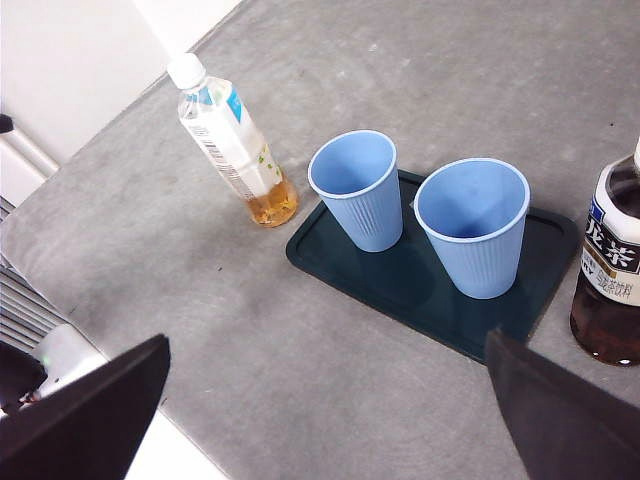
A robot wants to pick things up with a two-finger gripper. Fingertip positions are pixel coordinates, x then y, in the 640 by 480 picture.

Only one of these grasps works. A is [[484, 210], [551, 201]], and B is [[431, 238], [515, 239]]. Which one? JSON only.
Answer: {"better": "A", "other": "too_narrow"}

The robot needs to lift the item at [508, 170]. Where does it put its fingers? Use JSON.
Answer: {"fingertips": [[420, 251], [538, 220]]}

